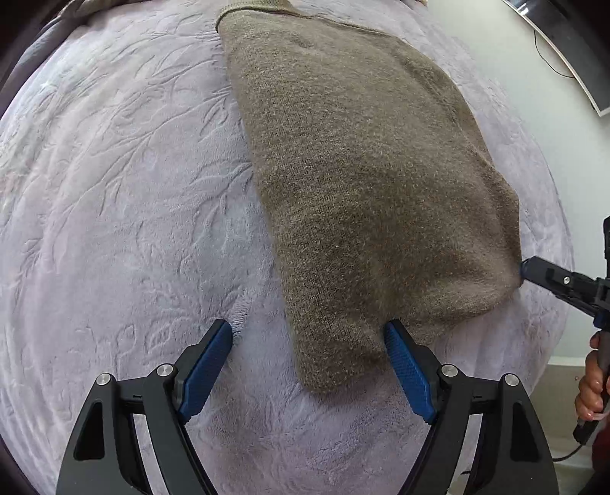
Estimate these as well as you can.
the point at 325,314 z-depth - 13cm
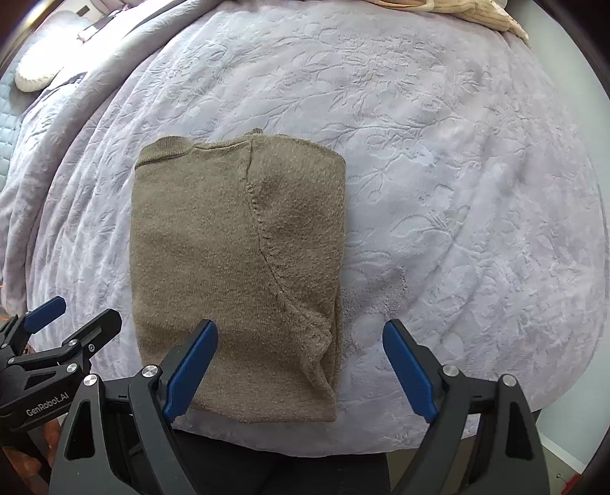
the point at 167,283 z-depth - 19cm
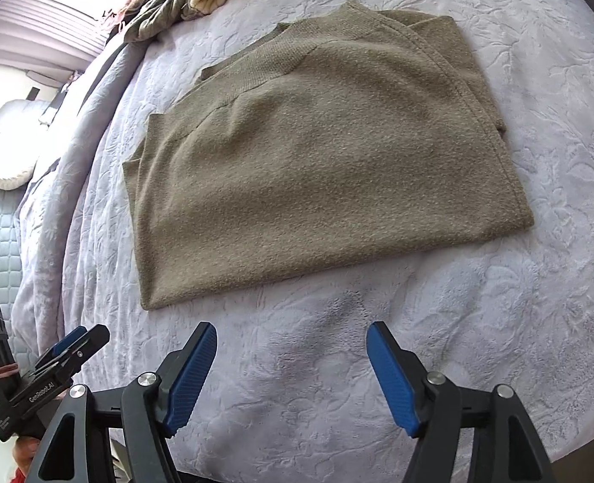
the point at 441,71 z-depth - 17cm
